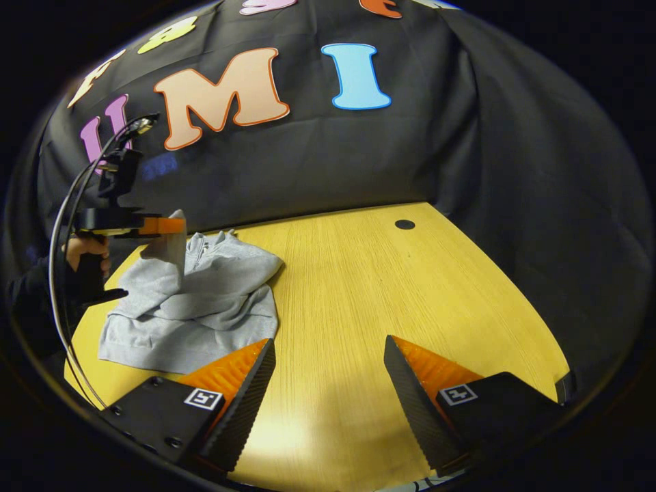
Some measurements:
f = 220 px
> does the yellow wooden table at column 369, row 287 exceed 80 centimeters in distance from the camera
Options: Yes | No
No
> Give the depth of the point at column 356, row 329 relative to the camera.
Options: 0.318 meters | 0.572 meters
0.318 meters
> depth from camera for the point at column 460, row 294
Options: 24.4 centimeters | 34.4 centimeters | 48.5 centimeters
34.4 centimeters
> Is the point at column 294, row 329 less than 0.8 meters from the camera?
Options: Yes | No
Yes
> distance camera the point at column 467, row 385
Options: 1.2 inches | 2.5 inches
2.5 inches
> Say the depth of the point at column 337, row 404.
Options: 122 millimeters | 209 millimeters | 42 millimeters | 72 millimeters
209 millimeters
